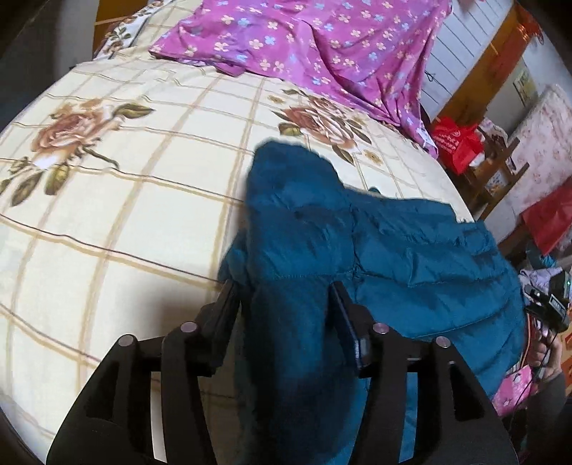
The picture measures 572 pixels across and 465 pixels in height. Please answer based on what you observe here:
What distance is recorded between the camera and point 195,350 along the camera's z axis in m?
0.07

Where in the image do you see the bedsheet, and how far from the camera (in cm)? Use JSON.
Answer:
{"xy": [125, 215], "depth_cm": 17.5}

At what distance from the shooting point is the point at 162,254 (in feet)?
0.57

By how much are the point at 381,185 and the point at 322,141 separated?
0.465ft

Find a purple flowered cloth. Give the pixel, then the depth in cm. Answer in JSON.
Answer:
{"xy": [322, 47], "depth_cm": 63.9}

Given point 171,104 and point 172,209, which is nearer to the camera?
point 172,209

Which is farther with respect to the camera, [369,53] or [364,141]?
[369,53]

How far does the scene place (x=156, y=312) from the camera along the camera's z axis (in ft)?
0.48

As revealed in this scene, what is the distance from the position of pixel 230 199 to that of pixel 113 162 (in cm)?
15.9

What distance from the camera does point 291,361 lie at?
8.5 cm

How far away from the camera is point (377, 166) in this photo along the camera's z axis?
1.399 feet

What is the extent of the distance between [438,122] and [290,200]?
151.1 centimetres

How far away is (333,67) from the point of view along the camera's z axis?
0.72 meters

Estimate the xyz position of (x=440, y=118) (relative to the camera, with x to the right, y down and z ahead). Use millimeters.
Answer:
(1021, -754, 1016)

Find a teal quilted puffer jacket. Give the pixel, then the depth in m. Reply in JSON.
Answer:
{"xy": [411, 258], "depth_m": 0.177}

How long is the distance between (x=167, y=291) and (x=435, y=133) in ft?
5.16

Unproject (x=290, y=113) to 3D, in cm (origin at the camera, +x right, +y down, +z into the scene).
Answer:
(1.6, -25.4, 41.6)

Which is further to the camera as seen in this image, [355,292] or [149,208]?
[149,208]

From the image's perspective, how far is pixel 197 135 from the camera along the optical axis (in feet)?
0.90

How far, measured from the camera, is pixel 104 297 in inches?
5.13
